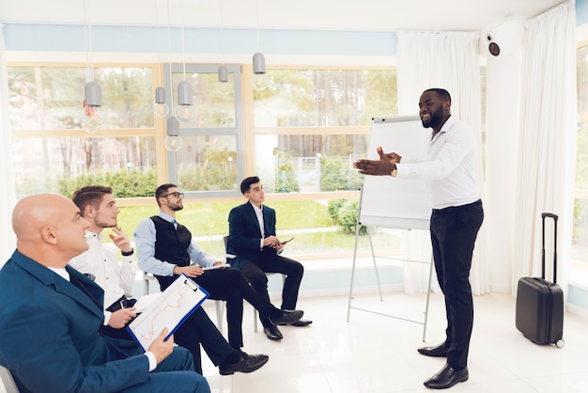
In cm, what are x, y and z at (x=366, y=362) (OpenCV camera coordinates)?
(51, 117, 289)

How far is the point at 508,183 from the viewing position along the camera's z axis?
4.27m

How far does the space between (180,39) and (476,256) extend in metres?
3.74

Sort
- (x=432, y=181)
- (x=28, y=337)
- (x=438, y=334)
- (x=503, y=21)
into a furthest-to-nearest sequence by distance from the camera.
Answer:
(x=503, y=21)
(x=438, y=334)
(x=432, y=181)
(x=28, y=337)

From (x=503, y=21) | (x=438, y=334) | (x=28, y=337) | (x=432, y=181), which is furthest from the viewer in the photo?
(x=503, y=21)

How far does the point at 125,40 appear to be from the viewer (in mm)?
3971

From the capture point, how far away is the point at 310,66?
4.50 meters

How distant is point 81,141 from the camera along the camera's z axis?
4.21 metres

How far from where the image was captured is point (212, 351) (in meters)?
2.45

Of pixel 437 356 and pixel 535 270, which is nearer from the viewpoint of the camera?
pixel 437 356

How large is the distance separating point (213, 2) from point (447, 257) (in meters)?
2.71

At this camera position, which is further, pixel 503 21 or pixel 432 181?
pixel 503 21

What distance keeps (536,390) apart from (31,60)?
5031 millimetres

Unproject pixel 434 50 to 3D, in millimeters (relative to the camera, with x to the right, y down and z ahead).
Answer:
(1448, -1506, 4230)

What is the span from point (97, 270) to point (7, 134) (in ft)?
7.70

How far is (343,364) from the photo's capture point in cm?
287

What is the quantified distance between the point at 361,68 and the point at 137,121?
2.50 m

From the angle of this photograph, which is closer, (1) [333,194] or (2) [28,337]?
(2) [28,337]

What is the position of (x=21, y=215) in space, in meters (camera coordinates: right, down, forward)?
(-0.87, 0.06, 1.31)

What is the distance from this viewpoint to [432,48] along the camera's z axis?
4.22 m

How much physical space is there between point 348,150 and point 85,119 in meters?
2.84

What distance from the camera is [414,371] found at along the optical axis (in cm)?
275

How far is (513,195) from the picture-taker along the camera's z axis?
428 cm
